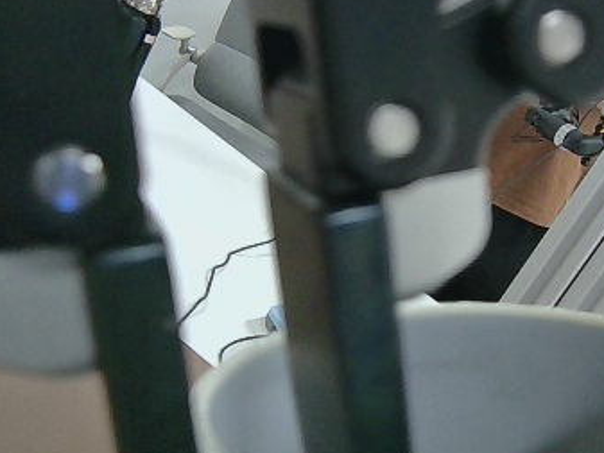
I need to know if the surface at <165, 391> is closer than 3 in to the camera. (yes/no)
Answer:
no
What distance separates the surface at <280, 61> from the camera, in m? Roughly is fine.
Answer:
I'd estimate 0.09 m.
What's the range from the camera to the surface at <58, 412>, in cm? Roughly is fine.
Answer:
56 cm or so.
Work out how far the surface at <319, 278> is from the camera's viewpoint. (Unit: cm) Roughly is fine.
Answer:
Somewhere near 9 cm.
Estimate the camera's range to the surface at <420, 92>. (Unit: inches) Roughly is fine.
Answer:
Depth: 3 in.
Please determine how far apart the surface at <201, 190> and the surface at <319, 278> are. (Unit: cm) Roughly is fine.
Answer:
Around 117 cm.
